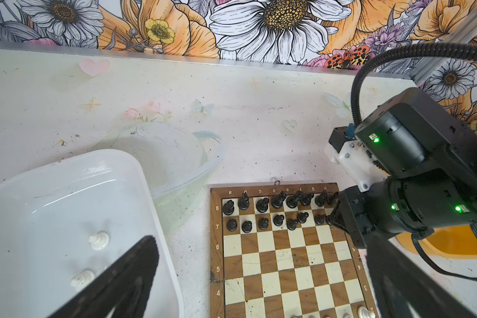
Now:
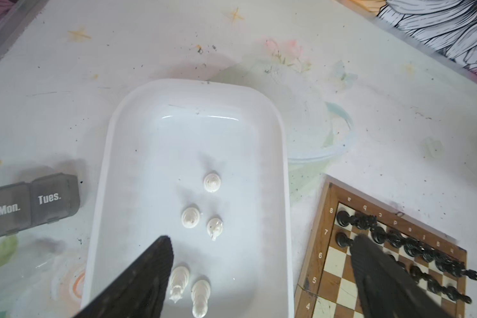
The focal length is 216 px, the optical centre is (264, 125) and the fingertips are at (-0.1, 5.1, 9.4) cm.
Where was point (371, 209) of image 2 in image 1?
[251, 190]
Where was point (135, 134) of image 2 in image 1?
[3, 236]
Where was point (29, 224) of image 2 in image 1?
out of view
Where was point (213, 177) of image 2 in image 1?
[99, 236]
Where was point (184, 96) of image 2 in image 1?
[46, 183]
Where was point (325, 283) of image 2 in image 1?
[229, 266]
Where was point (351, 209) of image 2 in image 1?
[234, 199]
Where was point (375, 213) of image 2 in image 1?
[255, 192]
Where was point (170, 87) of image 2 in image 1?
[21, 182]
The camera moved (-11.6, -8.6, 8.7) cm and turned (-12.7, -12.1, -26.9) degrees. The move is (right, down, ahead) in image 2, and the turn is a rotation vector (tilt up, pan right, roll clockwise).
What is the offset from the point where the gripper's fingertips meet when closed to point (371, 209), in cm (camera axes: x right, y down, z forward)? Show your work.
In image 1: (251, 190)
Lens distortion: small
Corrected for the turn = (251, 190) rotated by (12.7, 12.1, 26.9) degrees = (279, 140)
Disparity in x = 279 - 371 = -92 px
Pixels from centre = 279 - 264 = 15 px
Depth = (focal length × move right - pixels from centre × move ahead) / disparity = (216 × (-11.6) - 15 × 8.7) / (-92) = (-2505.6 - 130.5) / (-92) = -2636.1 / (-92) = 28.7 cm
Right of the camera ≈ 14.3 cm
Down from the camera ≈ 10.4 cm
Offset = (right, down, depth) - fingertips = (14.3, 10.4, 28.7) - (-0.1, 5.1, 9.4) = (14.4, 5.3, 19.3) cm
Between the fingers? no
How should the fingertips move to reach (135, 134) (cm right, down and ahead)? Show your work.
In image 1: (3, 236)
Lens distortion: small, but non-square pixels can throw off triangulation
Estimated depth ≈ 22.9 cm
Right of the camera ≈ -13.6 cm
Down from the camera ≈ 0.8 cm
Offset = (right, down, depth) - fingertips = (-13.6, 0.8, 22.9) - (-0.1, 5.1, 9.4) = (-13.5, -4.3, 13.5) cm
Between the fingers? no
